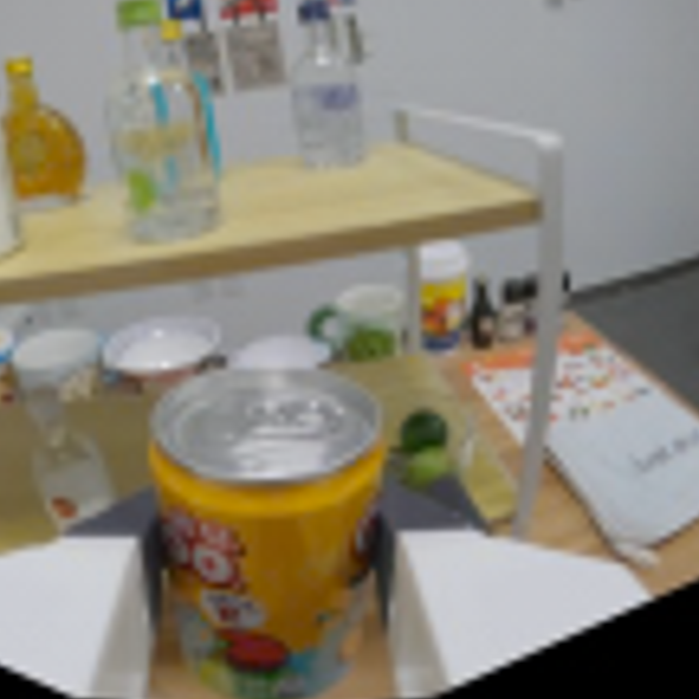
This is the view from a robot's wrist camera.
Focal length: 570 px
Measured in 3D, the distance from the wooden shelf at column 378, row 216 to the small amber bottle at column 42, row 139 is 0.209 meters.
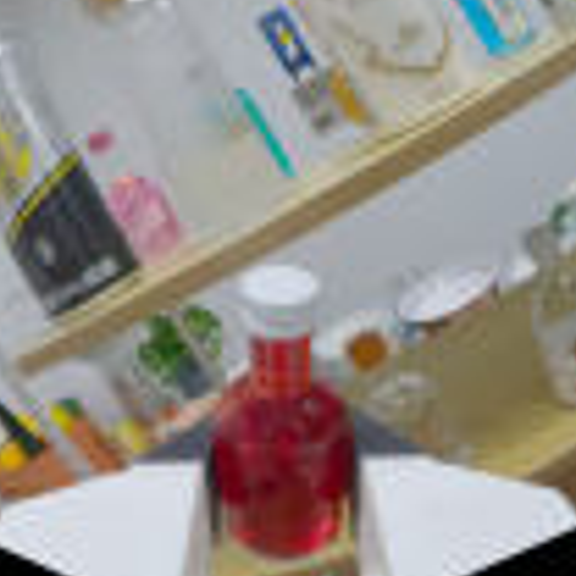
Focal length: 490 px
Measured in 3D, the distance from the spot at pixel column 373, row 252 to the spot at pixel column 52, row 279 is 1.899 meters.
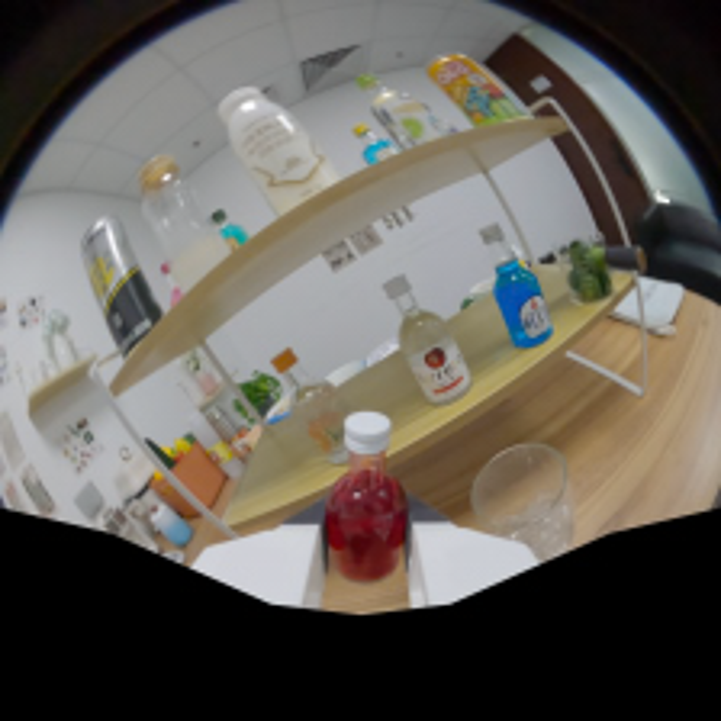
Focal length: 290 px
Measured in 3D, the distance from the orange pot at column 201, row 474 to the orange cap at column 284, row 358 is 0.635 meters.
